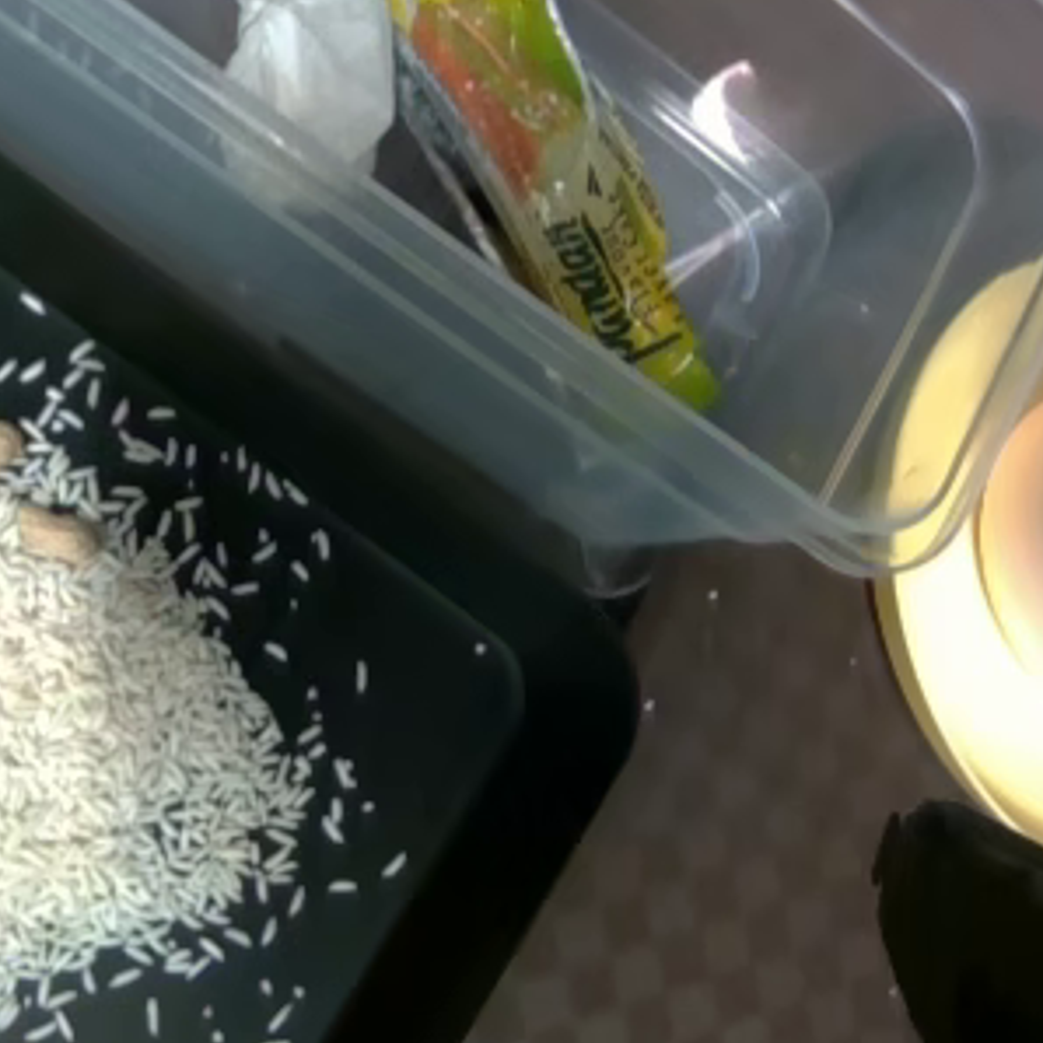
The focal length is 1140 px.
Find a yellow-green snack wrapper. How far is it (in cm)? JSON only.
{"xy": [547, 152], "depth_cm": 27.8}
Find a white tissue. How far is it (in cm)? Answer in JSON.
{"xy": [313, 57], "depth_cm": 25.2}
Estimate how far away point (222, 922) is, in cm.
25.1
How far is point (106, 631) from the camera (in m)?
0.25
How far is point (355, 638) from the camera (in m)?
0.27
